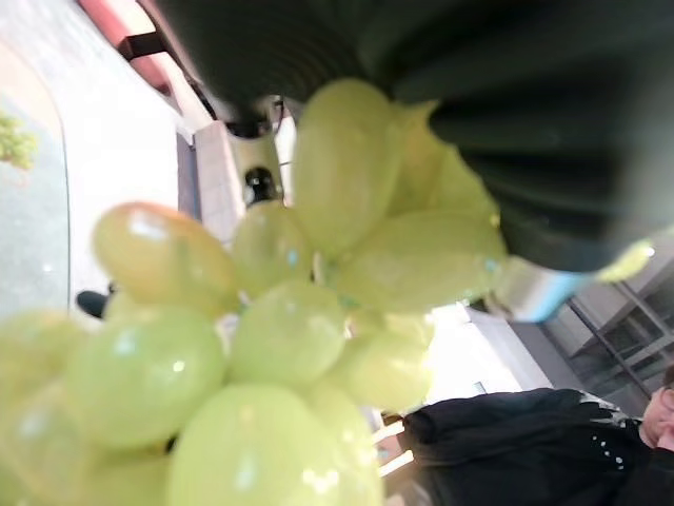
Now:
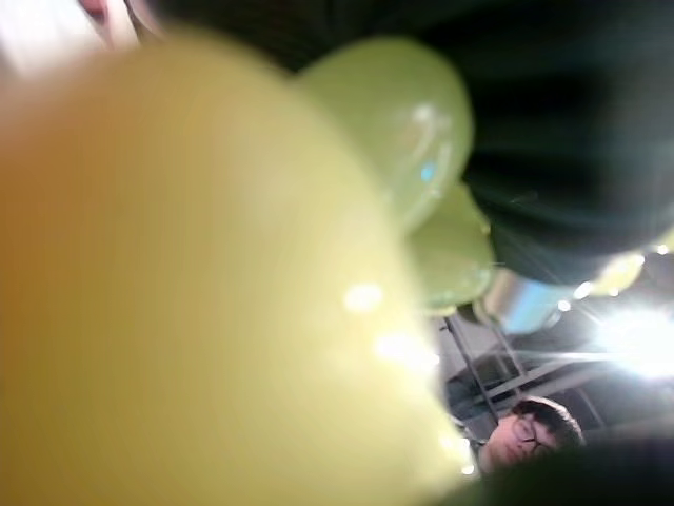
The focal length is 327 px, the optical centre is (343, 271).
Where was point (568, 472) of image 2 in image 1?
on the gripper
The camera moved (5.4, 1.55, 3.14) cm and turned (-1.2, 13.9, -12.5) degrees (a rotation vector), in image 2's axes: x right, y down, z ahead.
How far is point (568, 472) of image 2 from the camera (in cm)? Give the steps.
Match in image 1: it moves with the camera, so can't triangulate
Depth ≈ 5.8 cm
